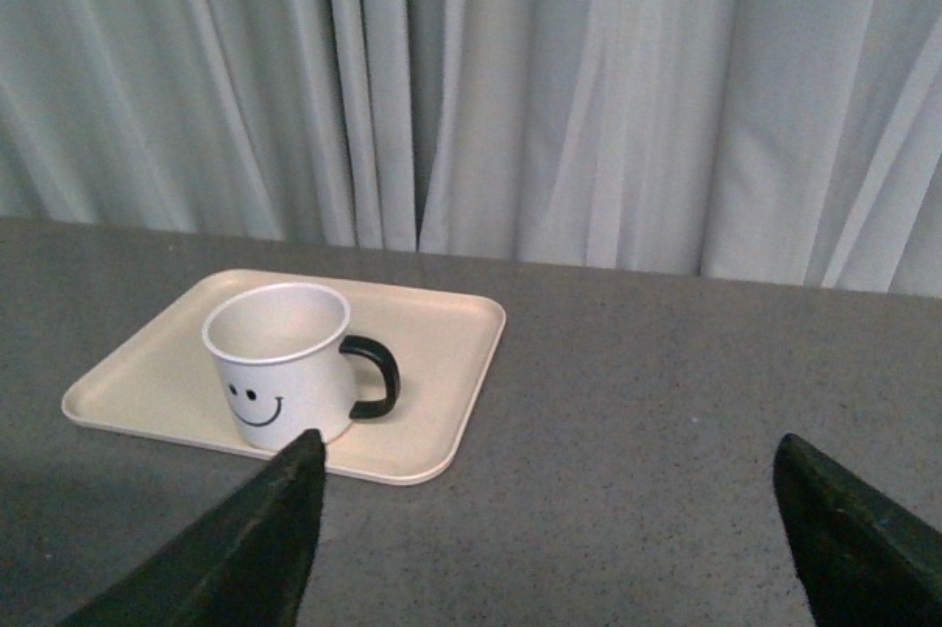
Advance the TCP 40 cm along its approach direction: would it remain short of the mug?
No.
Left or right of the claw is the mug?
Left.
